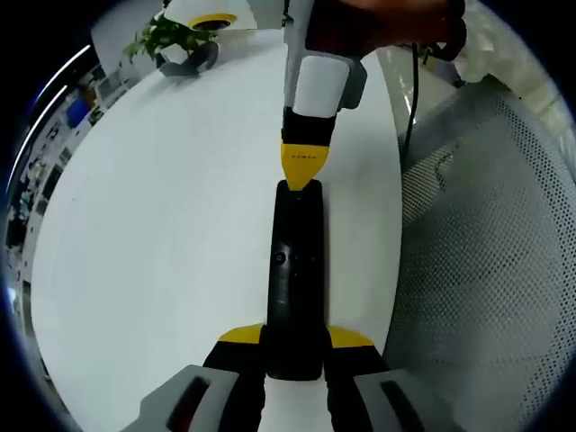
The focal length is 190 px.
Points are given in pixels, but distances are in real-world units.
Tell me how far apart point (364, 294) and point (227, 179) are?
161 millimetres

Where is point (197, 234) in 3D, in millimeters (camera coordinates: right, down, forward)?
(-88, 4, 153)

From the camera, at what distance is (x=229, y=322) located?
0.13 metres

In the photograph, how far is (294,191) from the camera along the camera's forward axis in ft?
0.46

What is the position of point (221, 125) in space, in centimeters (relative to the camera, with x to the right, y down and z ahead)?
(-9.9, -13.8, 20.9)

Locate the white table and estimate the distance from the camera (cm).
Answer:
(162,206), 16.5 cm

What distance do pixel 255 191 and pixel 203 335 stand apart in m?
0.13

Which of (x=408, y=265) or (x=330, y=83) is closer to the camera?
(x=330, y=83)

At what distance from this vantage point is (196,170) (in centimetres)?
18.0

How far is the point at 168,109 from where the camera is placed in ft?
0.82

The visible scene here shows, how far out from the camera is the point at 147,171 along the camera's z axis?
0.613 ft

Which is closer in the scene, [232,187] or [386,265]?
[386,265]

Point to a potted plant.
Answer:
(175, 36)

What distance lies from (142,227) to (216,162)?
0.360 ft

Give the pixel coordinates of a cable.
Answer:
(416, 90)

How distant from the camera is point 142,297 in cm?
12.9

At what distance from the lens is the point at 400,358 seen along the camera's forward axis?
0.11 meters

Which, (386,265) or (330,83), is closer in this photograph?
(330,83)

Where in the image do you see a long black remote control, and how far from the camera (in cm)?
(294, 279), 12.0 cm

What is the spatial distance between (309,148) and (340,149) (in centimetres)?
10.3

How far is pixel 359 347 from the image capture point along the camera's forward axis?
74 mm
